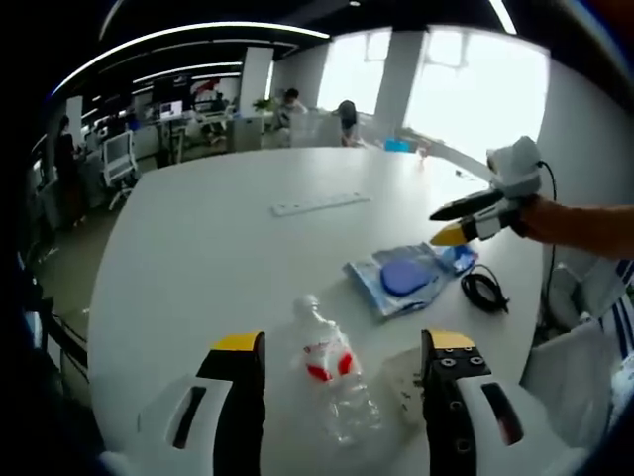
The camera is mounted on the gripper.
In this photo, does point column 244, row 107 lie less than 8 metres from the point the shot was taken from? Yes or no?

yes

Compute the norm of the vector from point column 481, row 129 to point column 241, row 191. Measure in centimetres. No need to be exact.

roughly 254 centimetres

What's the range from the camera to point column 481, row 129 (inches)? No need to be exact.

roughly 67 inches

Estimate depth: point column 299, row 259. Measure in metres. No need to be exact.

roughly 0.36 metres

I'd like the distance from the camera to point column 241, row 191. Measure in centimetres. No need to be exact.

roughly 53 centimetres

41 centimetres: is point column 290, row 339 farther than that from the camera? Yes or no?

no

